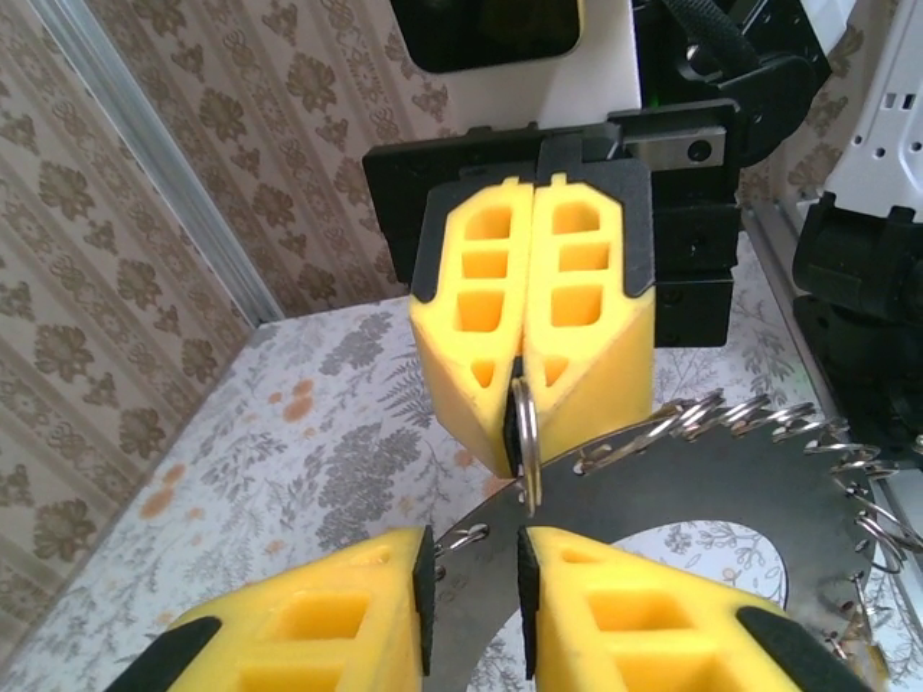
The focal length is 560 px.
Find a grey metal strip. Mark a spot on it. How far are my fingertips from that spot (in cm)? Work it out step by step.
Where the fingertips would meet: at (477, 552), depth ≈ 9.4 cm
Grey metal strip: at (84, 43), depth ≈ 68.8 cm
Ahead = object depth - fingertip depth = 68.8 - 9.4 = 59.4 cm
Right of the fingertips ≈ -47.4 cm
Down from the fingertips ≈ -40.9 cm
Straight-line distance = sqrt(ahead^2 + right^2 + down^2) = sqrt(59.4^2 + (-47.4)^2 + (-40.9)^2) = 86.3 cm
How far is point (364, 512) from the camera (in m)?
0.51
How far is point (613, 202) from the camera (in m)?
0.12
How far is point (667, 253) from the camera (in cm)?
15.9
